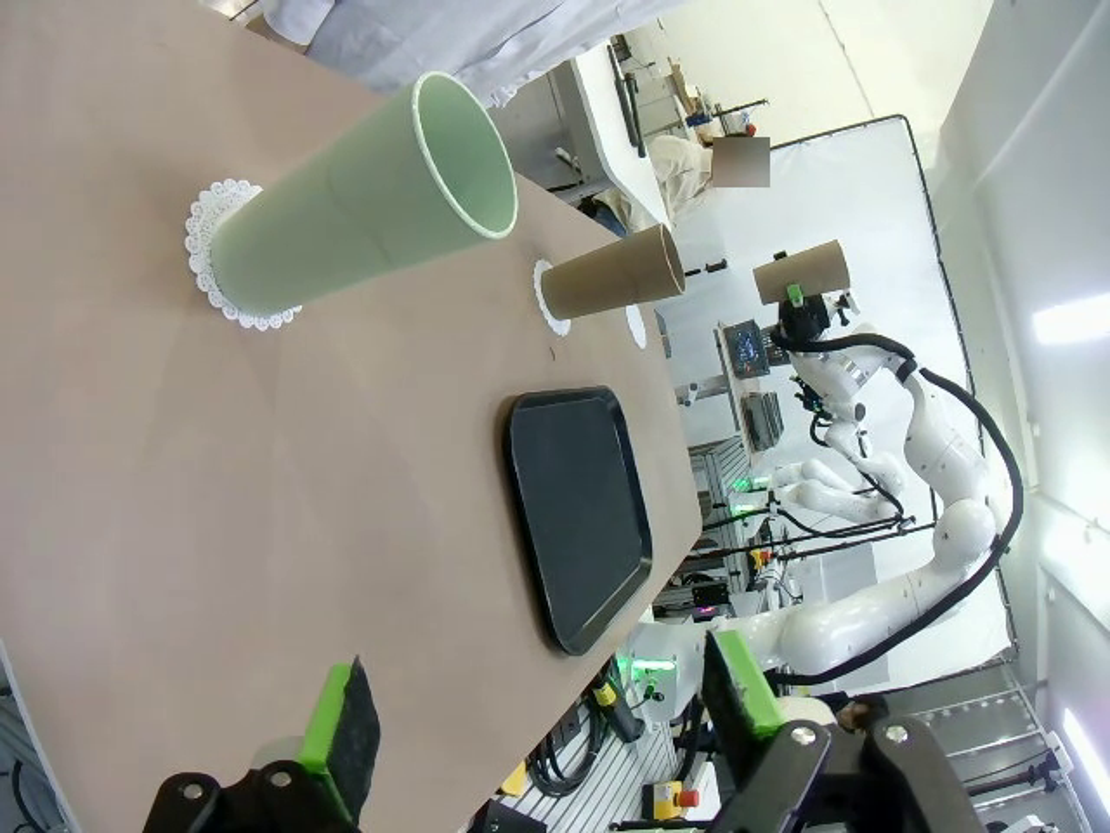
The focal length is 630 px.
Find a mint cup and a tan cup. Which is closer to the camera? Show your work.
Mint cup: at (413, 186), depth ≈ 24.3 cm
Tan cup: at (637, 269), depth ≈ 70.0 cm
Depths: 24.3 < 70.0
Closer to the camera: mint cup
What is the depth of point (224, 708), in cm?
25.8
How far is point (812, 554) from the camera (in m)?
2.767
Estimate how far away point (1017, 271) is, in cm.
306.0
